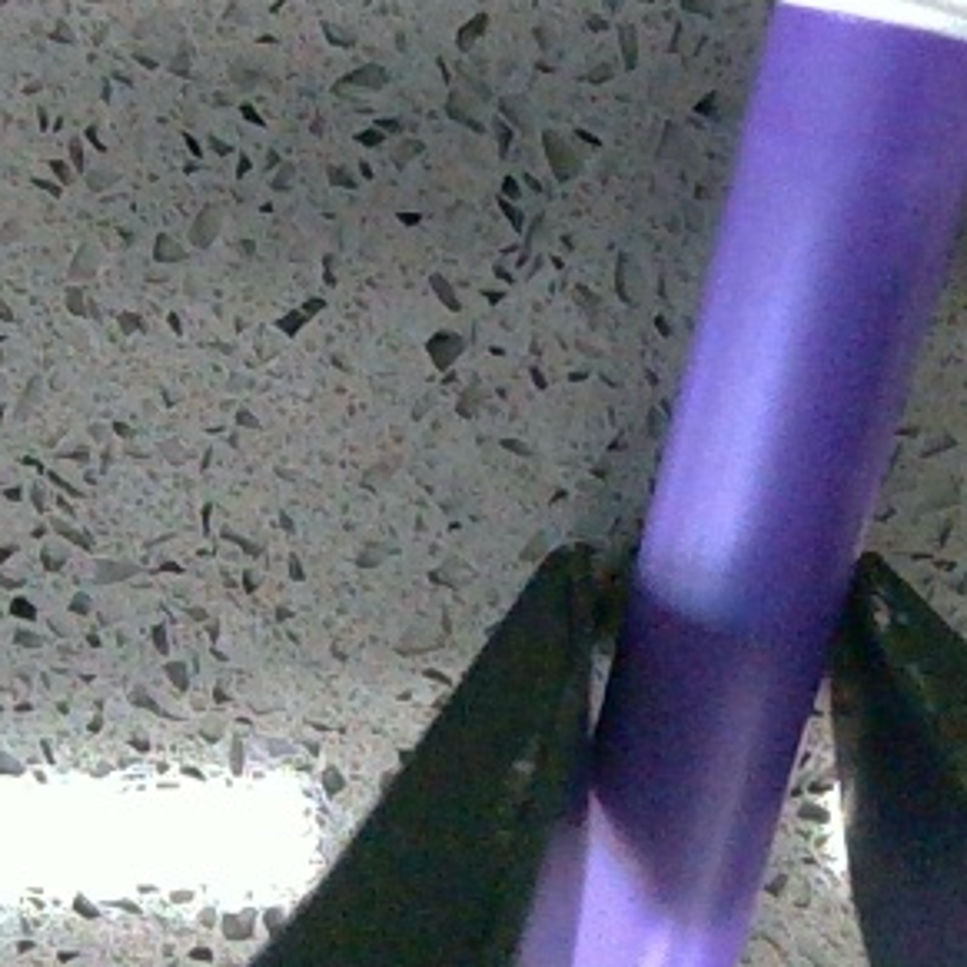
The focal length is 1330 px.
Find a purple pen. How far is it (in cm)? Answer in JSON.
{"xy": [882, 71], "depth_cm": 7.8}
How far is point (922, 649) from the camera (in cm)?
8.9
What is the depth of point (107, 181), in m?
0.098
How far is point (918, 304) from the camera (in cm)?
8.3
